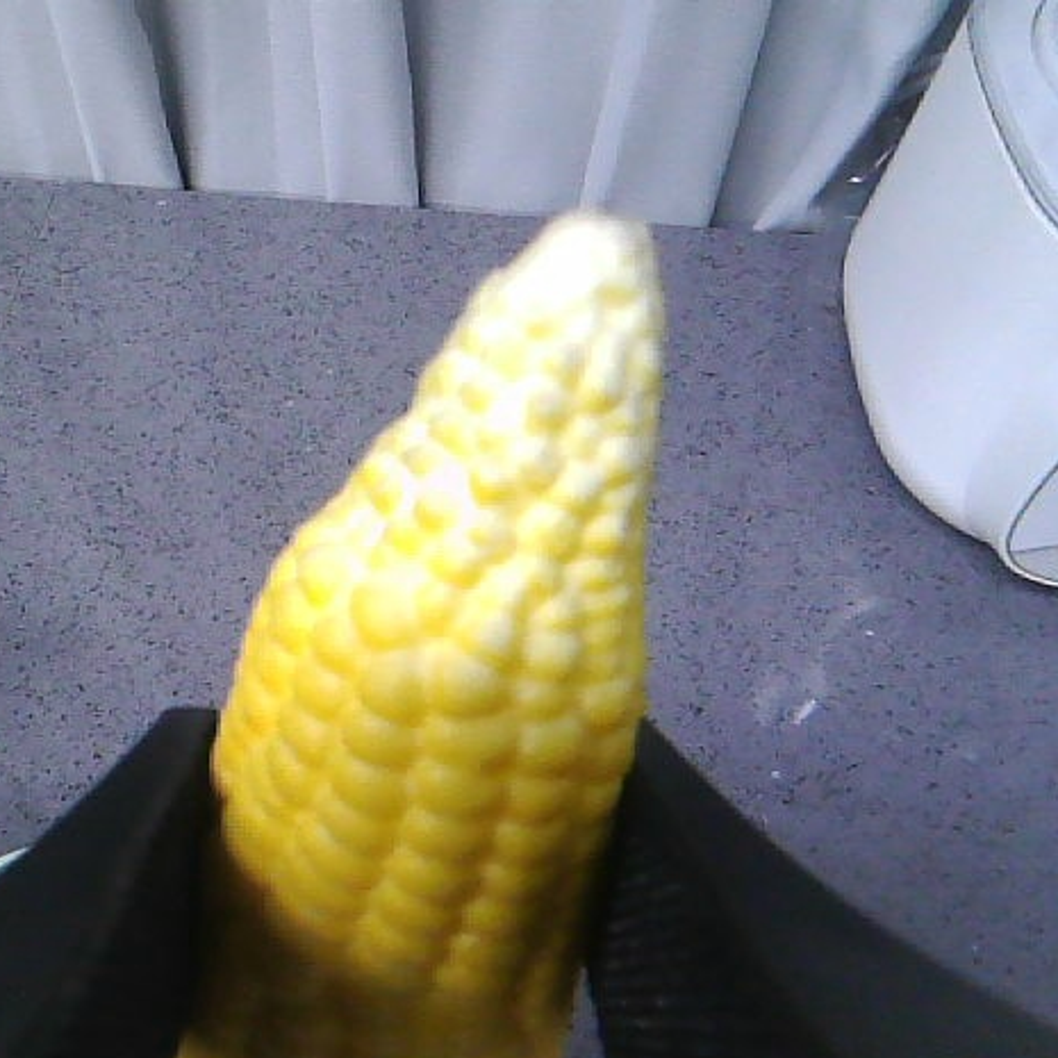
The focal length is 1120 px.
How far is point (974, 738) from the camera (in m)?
0.431
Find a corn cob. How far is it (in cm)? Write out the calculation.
Position in the image: (424, 745)
Edge pixels: (251, 621), (641, 712)
Apparent size = sqrt((641 - 251)^2 + (712 - 621)^2) = 400 px
True size ≈ 3.6 cm
Distance from the camera = focal length * true size / apparent size = 1120 * 3.6 / 400 = 10.1 cm
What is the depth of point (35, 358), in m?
0.543
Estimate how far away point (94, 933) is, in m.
0.074
